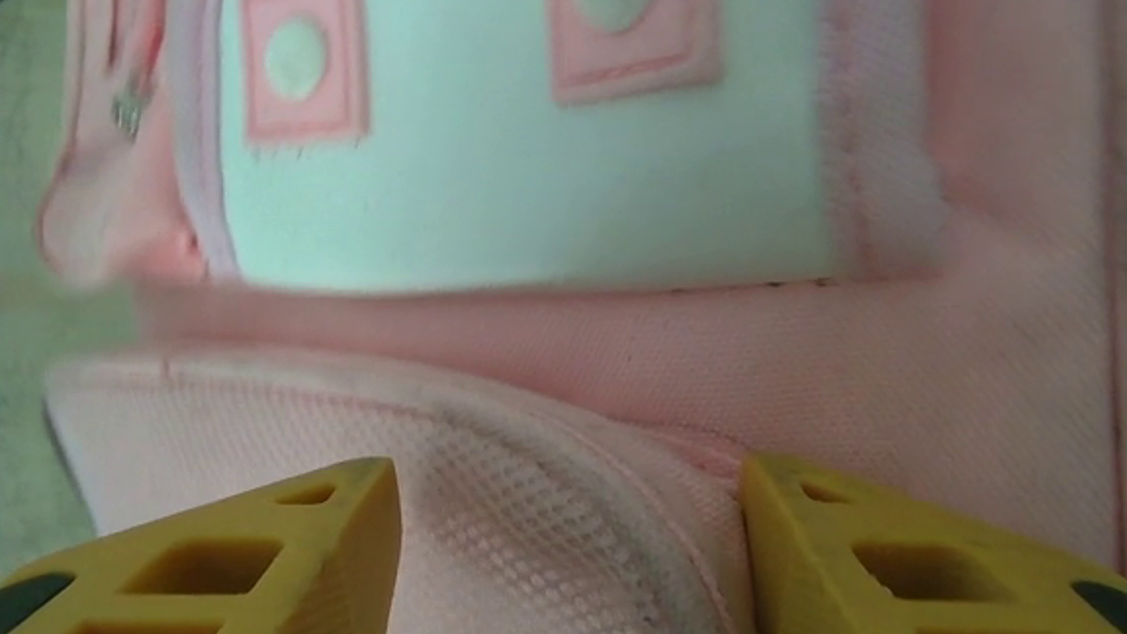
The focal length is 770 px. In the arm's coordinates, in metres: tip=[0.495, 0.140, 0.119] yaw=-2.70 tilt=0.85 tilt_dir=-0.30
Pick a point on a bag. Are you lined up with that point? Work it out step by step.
Bag: at (998, 241)
Spot straight below the gripper: (568, 492)
Error right in the image ~ 0.043 m
Error up in the image ~ 0.030 m
Image right, in the arm's axes = (cos(yaw), sin(yaw)) = (cos(-2.70), sin(-2.70)) = (-0.904, -0.427)
Image up, in the arm's axes = (-sin(yaw), cos(yaw)) = (0.427, -0.904)
Move = error right * image right + error up * image up = 0.043 * (-0.904, -0.427) + 0.030 * (0.427, -0.904) = (-0.026, -0.045) m
Goal = tip + move = (0.495, 0.140) + (-0.026, -0.045) = (0.469, 0.095) m
Distance to move = sqrt((-0.026)**2 + (-0.045)**2) = 0.052 m
Lined up (within 0.02 m)? 0.052 >= 0.02, so no
